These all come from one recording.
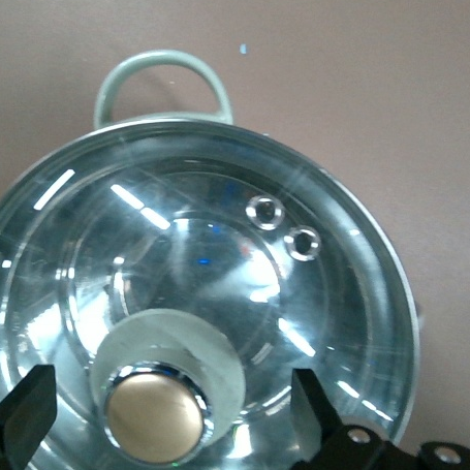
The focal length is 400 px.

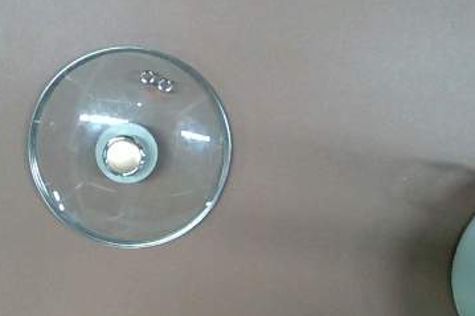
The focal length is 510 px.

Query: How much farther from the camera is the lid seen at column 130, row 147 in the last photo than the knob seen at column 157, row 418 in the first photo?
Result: 418 millimeters
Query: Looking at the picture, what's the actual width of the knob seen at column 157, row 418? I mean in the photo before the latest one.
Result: 62 millimeters
